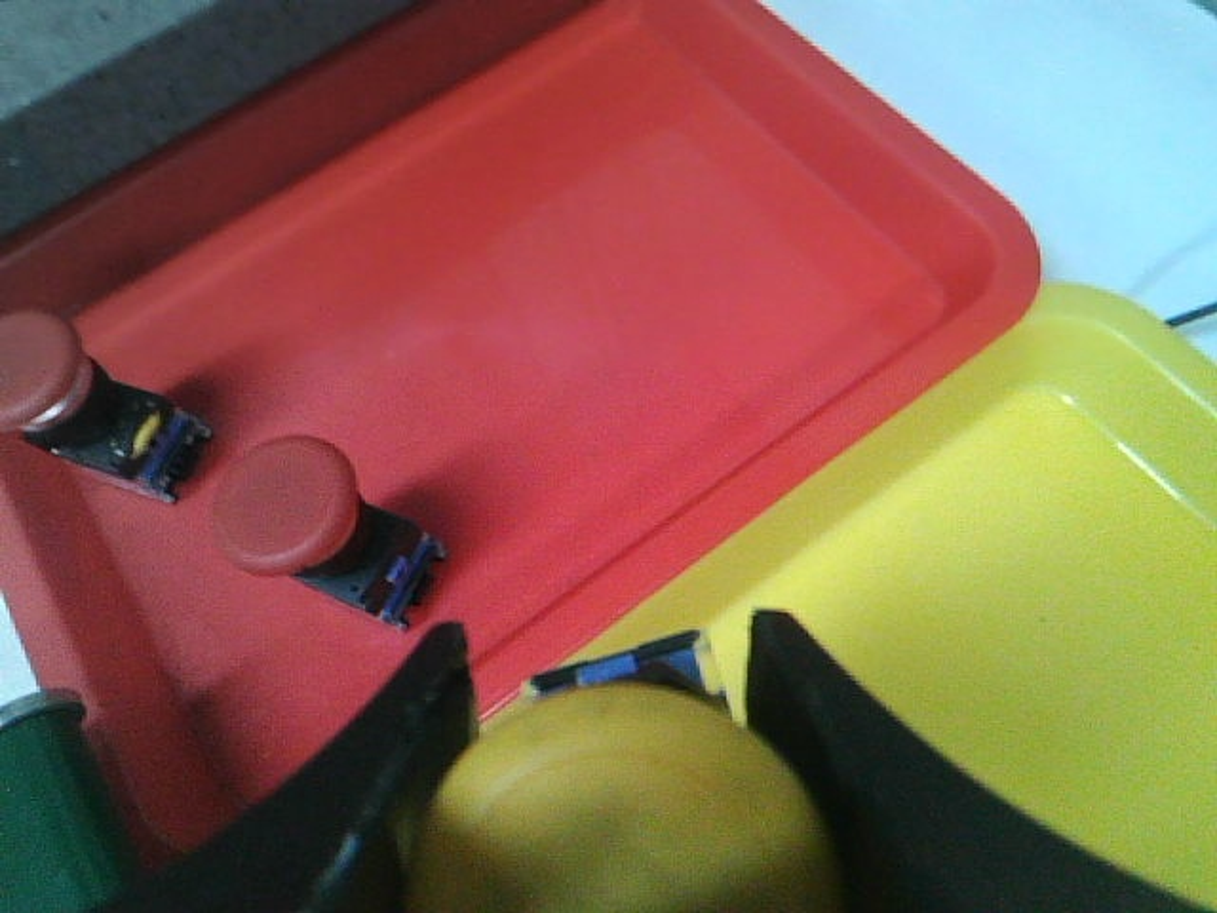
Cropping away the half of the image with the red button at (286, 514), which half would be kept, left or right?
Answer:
right
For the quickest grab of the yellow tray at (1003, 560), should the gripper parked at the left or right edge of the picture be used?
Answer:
right
